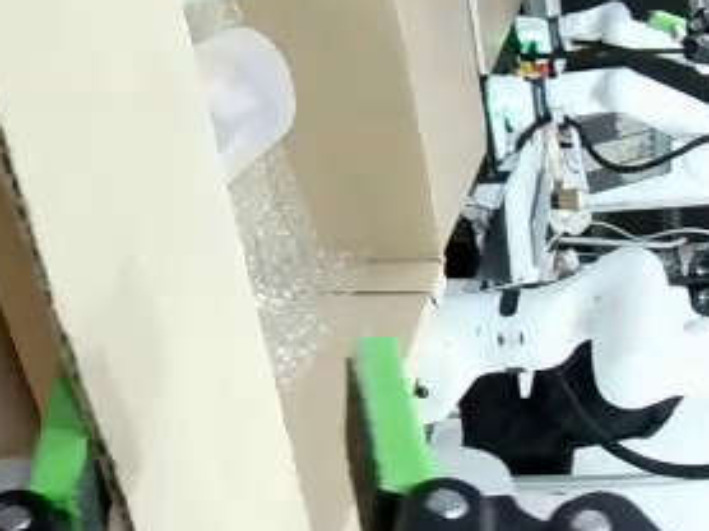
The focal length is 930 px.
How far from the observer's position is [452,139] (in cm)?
108.4

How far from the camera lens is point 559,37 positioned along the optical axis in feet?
10.53

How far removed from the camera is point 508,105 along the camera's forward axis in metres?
2.39

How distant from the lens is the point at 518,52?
3.02 m

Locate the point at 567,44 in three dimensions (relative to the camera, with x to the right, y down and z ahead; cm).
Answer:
(75.6, -74.3, 310.8)

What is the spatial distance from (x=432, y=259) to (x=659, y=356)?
2.476 feet

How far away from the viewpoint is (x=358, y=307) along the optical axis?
0.49m

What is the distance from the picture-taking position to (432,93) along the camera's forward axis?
999 millimetres

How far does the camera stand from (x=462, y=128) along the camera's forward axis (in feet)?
3.81

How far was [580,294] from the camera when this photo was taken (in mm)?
1266

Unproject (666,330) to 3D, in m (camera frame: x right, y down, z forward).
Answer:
(0.421, 0.094, 1.201)

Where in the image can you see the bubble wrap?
(271, 261)
